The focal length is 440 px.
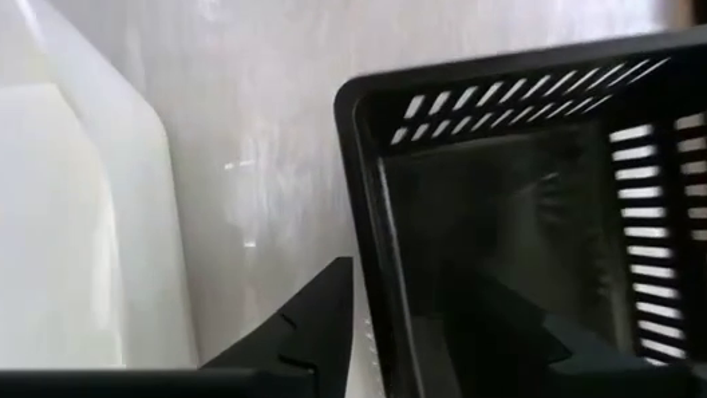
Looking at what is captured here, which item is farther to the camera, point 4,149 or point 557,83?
point 4,149

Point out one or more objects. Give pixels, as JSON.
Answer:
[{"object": "black mesh-walled plastic basket", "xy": [542, 169]}]

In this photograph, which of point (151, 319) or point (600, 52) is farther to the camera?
point (151, 319)

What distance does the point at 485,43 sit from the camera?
16.2cm

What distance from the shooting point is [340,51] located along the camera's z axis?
0.157 metres

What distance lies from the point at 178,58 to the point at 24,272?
0.287ft

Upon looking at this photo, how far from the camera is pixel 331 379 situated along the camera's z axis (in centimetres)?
6.9

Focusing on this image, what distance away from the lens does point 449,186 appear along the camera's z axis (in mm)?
158

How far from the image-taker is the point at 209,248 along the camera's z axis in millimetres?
151

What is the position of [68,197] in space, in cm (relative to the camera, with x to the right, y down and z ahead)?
(-9.4, 0.0, 14.7)

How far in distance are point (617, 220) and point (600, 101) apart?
51mm

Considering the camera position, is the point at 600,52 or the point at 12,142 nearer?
the point at 600,52

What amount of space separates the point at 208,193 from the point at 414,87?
0.273ft

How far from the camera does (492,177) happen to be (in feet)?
0.523

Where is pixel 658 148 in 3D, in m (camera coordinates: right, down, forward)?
(0.107, -0.018, 0.149)

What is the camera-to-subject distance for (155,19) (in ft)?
0.496

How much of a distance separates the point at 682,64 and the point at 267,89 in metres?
0.127

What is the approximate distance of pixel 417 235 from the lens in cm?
15.7
